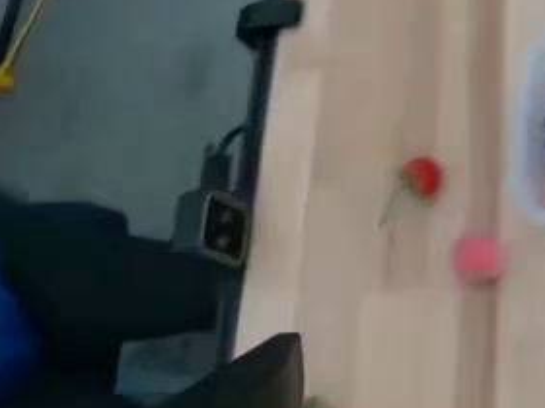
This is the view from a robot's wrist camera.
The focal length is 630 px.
Prompt: What's the camera depth reading for pixel (259, 133)? Use a full sentence.
Response: The distance between the lens and pixel (259, 133) is 0.503 m.

Prompt: Please report the distance between the lens and pixel (271, 37). Use a full sentence.
Response: The picture puts pixel (271, 37) at a depth of 0.532 m.

Prompt: So how far away from us is pixel (306, 204) in this picture? Use a full sentence.
Response: By my estimate, pixel (306, 204) is 0.458 m from the camera.

Prompt: Give me the range from the camera to pixel (446, 86). Use a full sentence.
Response: Pixel (446, 86) is at a depth of 0.430 m.

Prompt: Find the real distance, not the image one, between pixel (306, 204) and pixel (271, 37). Use a full sentence.
Response: The distance of pixel (306, 204) from pixel (271, 37) is about 0.156 m.

Prompt: Could you figure out which of pixel (67, 350) and pixel (386, 344) is farther away? Use a full sentence.
Response: For pixel (67, 350) versus pixel (386, 344), the deeper object is pixel (67, 350).

Prompt: depth from camera for pixel (197, 109)
Use a full sentence.
Response: The distance between the lens and pixel (197, 109) is 1.739 m.

Prompt: How far apart, point to point, are pixel (197, 109) and pixel (259, 133)? Use a full sentence.
Response: distance from pixel (197, 109) to pixel (259, 133) is roughly 1.262 m

